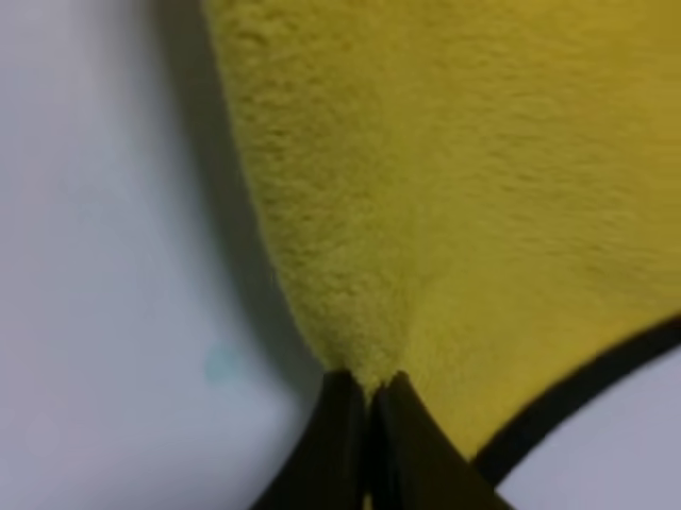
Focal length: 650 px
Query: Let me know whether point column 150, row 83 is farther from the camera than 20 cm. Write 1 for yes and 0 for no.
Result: 0
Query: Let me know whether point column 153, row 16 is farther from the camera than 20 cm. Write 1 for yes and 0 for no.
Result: 0
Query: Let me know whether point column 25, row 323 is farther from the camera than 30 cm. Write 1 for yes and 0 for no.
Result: 0
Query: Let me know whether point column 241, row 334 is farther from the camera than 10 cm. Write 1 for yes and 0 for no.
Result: 1
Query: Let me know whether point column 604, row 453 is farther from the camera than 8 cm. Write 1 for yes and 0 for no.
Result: 1
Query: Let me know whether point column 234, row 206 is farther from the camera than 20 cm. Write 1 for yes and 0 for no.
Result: 0
